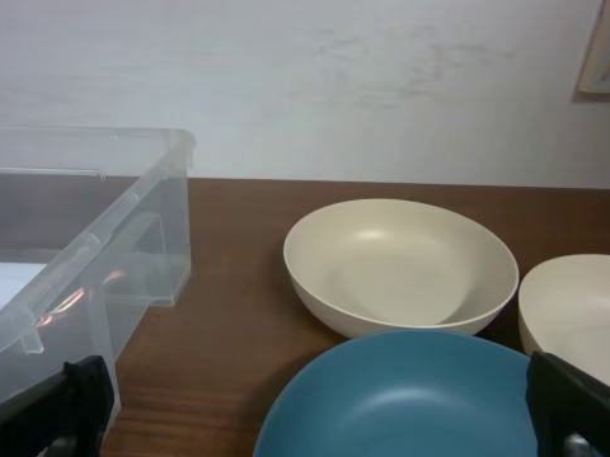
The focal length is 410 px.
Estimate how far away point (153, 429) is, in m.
0.263
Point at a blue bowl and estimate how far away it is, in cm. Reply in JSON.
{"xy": [409, 392], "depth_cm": 27.6}
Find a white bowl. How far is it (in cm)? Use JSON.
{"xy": [398, 265], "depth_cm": 42.0}
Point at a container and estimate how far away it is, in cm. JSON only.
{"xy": [23, 215], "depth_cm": 41.2}
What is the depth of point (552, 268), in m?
0.351
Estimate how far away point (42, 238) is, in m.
0.424
